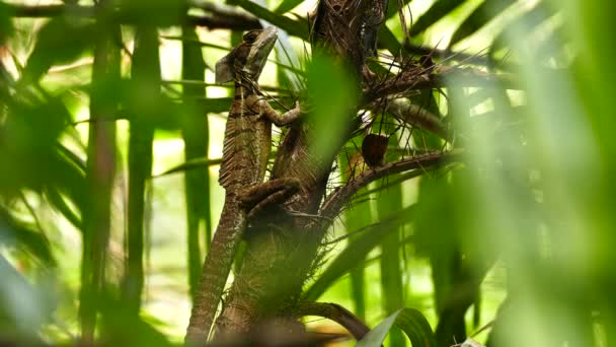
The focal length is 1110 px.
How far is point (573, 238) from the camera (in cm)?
54.2
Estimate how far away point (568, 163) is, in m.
0.55
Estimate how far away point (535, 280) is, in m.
0.55
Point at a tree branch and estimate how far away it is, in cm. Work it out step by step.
Location: (379, 174)
Edge pixels: (321, 207), (460, 149)
Apparent size = sqrt((460 - 321)**2 + (207 - 149)**2) = 151 px
True size ~ 15.0 cm
Distance = focal length * true size / apparent size = 1110 * 15.0 / 151 = 110.3 cm
